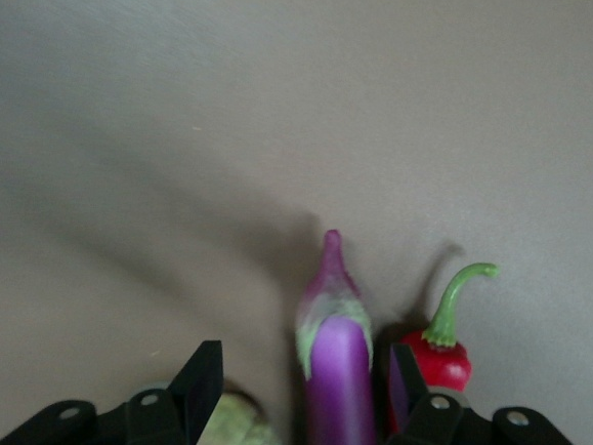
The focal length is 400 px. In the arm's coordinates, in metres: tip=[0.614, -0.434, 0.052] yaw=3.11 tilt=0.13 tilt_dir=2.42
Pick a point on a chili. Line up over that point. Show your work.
Chili: at (442, 358)
Spot straight below the gripper: (304, 357)
Gap right in the picture ≈ 0.069 m
Gap up in the picture ≈ -0.012 m
Picture right, in the arm's axes = (cos(yaw), sin(yaw)) = (cos(3.11), sin(3.11)) = (-1.000, 0.032)
Picture up, in the arm's axes = (-sin(yaw), cos(yaw)) = (-0.032, -1.000)
Move = gap right × picture right + gap up × picture up = 0.069 × (-1.000, 0.032) + (-0.012) × (-0.032, -1.000) = (-0.069, 0.014) m
Goal = tip + move = (0.614, -0.434) + (-0.069, 0.014) = (0.545, -0.420) m
Length of the move = √((-0.069)² + 0.014²) = 0.070 m
Lined up already (within 0.02 m)? 0.070 ≥ 0.02, so no
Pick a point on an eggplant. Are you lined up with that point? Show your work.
Eggplant: at (337, 385)
Spot straight below the gripper: (304, 357)
Gap right in the picture ≈ 0.014 m
Gap up in the picture ≈ -0.012 m
Picture right, in the arm's axes = (cos(yaw), sin(yaw)) = (cos(3.11), sin(3.11)) = (-1.000, 0.032)
Picture up, in the arm's axes = (-sin(yaw), cos(yaw)) = (-0.032, -1.000)
Move = gap right × picture right + gap up × picture up = 0.014 × (-1.000, 0.032) + (-0.012) × (-0.032, -1.000) = (-0.014, 0.012) m
Goal = tip + move = (0.614, -0.434) + (-0.014, 0.012) = (0.600, -0.422) m
Length of the move = √((-0.014)² + 0.012²) = 0.018 m
Lined up (within 0.02 m)? 0.018 < 0.02, so yes
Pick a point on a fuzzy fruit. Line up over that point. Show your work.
Fuzzy fruit: at (237, 442)
Spot straight below the gripper: (304, 357)
Gap right in the picture ≈ -0.034 m
Gap up in the picture ≈ -0.048 m
Picture right, in the arm's axes = (cos(yaw), sin(yaw)) = (cos(3.11), sin(3.11)) = (-1.000, 0.032)
Picture up, in the arm's axes = (-sin(yaw), cos(yaw)) = (-0.032, -1.000)
Move = gap right × picture right + gap up × picture up = -0.034 × (-1.000, 0.032) + (-0.048) × (-0.032, -1.000) = (0.036, 0.047) m
Goal = tip + move = (0.614, -0.434) + (0.036, 0.047) = (0.650, -0.387) m
Length of the move = √(0.036² + 0.047²) = 0.059 m
Lined up already (within 0.02 m)? 0.059 ≥ 0.02, so no
